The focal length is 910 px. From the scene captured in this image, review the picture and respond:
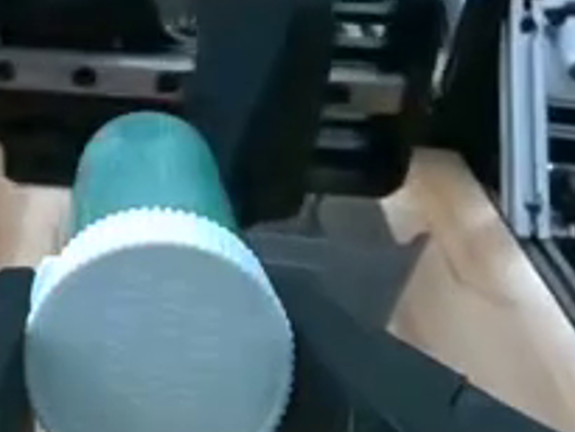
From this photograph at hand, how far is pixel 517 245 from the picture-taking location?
1.903ft

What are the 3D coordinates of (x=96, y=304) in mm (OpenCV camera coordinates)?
(-18, 9, 87)

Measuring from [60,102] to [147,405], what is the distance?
0.127m

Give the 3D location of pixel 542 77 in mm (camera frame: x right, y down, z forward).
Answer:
(156, -89, 622)

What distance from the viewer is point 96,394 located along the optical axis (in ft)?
0.290

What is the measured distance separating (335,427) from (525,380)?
0.403 meters

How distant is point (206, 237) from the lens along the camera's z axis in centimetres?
9.1

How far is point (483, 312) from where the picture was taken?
0.508 m

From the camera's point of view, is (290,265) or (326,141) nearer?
(326,141)

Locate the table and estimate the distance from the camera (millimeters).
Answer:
[483, 309], 511 millimeters

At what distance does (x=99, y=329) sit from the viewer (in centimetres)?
8.7

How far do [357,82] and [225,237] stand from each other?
0.450 feet

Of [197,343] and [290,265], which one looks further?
[290,265]

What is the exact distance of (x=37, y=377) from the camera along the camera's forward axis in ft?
0.285

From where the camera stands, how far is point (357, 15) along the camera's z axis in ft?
0.745

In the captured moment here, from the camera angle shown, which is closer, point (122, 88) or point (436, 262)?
point (122, 88)

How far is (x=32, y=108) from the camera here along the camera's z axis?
204 millimetres
